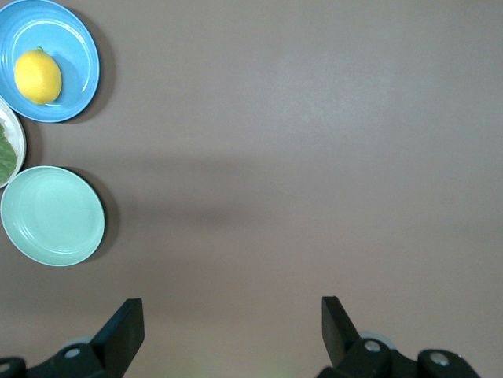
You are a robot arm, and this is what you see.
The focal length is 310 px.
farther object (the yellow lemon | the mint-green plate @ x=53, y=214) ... the mint-green plate
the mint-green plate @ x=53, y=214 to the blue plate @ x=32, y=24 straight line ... 13.4 inches
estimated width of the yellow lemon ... 2.8 inches
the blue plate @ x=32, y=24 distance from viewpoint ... 20.4 inches
